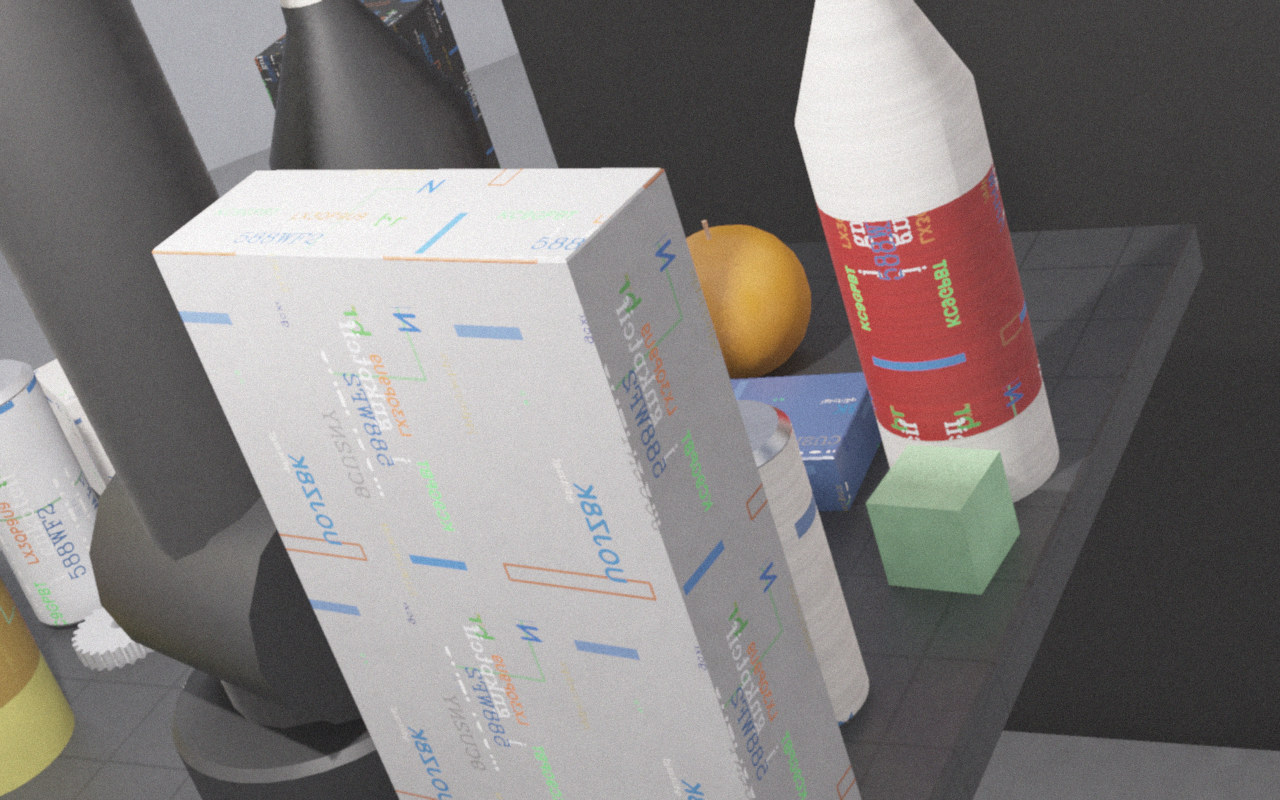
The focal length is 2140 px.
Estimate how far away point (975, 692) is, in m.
0.84
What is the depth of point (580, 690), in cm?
73.9
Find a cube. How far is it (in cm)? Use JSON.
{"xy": [944, 518], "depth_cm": 88.2}
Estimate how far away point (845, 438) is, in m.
0.98
